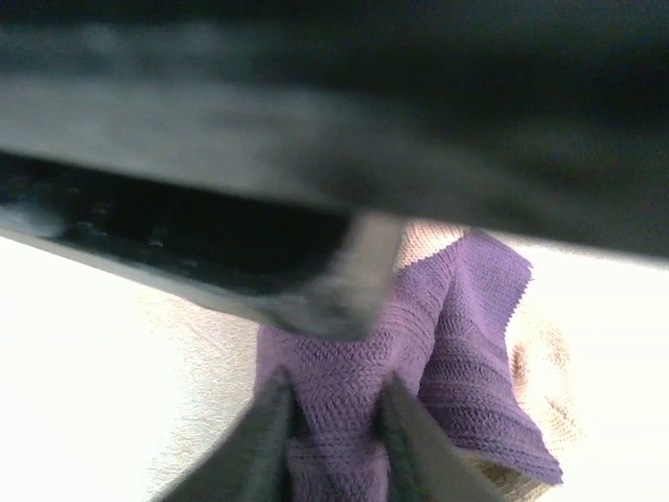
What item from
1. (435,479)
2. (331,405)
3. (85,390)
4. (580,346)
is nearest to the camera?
(435,479)

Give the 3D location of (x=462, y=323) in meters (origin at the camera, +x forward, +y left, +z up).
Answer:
(0.109, -0.035, -0.020)

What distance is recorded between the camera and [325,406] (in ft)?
0.243

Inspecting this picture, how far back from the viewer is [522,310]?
0.482ft

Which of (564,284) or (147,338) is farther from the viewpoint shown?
(564,284)

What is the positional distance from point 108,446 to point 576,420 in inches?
5.76

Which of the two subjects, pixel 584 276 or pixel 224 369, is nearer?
pixel 224 369

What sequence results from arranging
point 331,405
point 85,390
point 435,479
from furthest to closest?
1. point 85,390
2. point 331,405
3. point 435,479

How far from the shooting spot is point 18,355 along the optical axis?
11.3cm

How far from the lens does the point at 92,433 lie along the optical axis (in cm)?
11.1

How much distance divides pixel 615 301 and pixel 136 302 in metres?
0.172

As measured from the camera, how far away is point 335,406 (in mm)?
74

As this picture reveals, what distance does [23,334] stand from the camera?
11.5cm

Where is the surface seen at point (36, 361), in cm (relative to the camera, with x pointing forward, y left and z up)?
(11.4, 8.3, -3.1)

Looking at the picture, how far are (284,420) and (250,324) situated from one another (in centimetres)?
6.0

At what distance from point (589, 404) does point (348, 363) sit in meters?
0.112

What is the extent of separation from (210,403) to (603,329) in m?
0.142

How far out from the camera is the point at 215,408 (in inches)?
4.68

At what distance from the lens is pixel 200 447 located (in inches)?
4.54

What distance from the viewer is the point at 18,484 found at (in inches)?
4.15

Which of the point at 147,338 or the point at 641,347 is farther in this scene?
the point at 641,347

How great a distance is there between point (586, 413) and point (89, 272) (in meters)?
0.169

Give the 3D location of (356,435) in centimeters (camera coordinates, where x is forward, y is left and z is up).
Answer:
(7.2, -0.4, -3.3)
